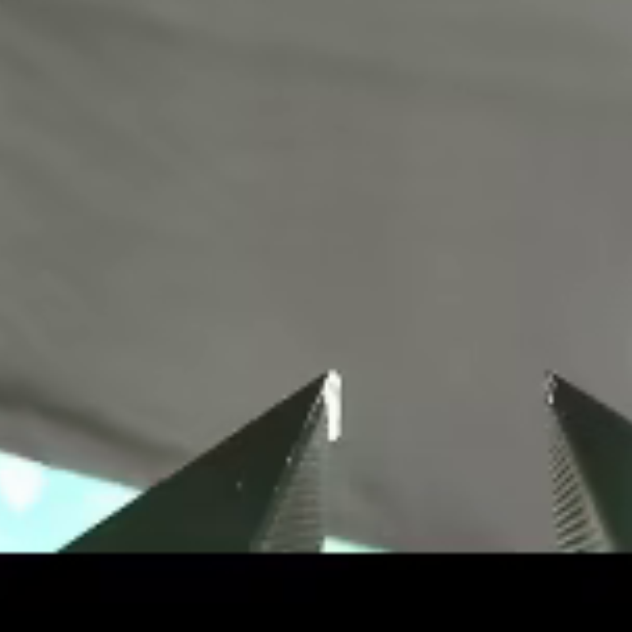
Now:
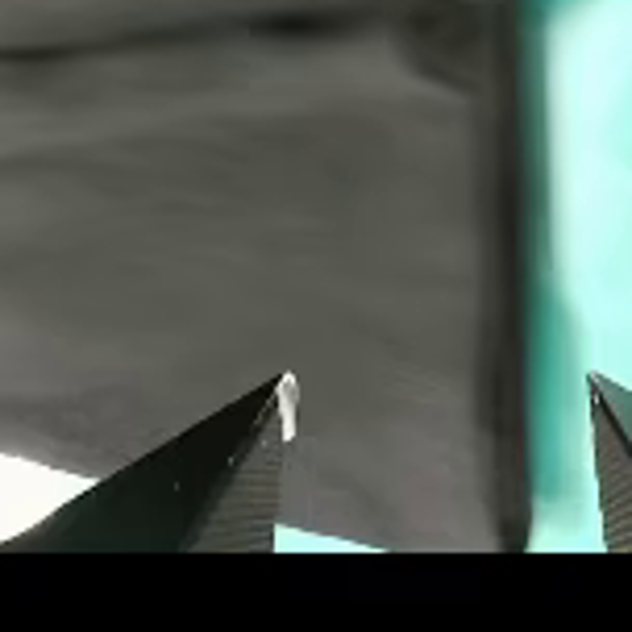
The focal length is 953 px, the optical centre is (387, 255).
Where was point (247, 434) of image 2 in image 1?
on the gripper
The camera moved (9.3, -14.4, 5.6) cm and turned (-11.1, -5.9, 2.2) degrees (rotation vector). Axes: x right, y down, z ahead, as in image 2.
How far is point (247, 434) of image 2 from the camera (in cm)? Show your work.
Same point in image 1: it moves with the camera, so can't triangulate
Depth ≈ 14.0 cm
